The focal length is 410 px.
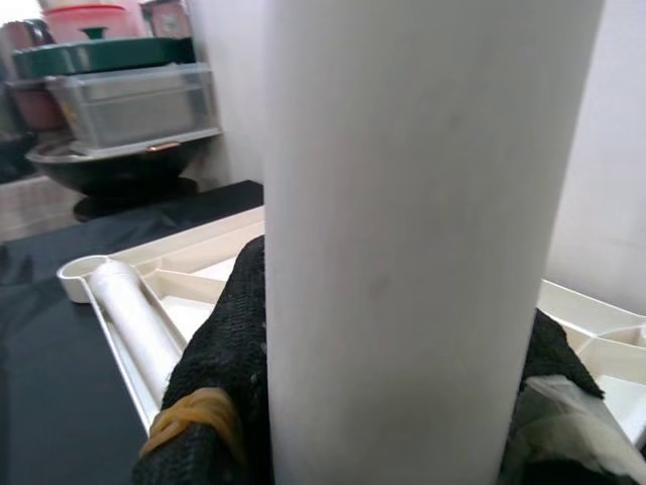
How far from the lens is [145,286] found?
1.371ft

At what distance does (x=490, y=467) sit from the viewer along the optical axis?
0.219 ft

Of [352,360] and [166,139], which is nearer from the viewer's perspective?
[352,360]

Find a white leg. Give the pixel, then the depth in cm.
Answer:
[424,222], 5.2 cm

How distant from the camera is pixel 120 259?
0.499m

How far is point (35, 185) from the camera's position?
1018 millimetres

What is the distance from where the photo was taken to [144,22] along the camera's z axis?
3.314ft

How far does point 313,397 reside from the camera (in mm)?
59

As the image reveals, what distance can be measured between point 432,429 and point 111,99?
2.845 feet

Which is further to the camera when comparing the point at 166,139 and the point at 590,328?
the point at 166,139

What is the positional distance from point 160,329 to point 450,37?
14.12 inches

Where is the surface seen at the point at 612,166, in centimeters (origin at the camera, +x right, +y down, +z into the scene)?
(24.7, -5.9, 34.4)

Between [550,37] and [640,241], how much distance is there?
384mm

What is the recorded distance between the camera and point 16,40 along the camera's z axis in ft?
3.340

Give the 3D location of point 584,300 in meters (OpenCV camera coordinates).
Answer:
(0.235, 0.058, 0.361)

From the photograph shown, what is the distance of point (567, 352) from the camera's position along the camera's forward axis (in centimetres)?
7.2

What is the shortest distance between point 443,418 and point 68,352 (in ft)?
1.435

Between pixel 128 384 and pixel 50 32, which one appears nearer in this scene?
pixel 128 384
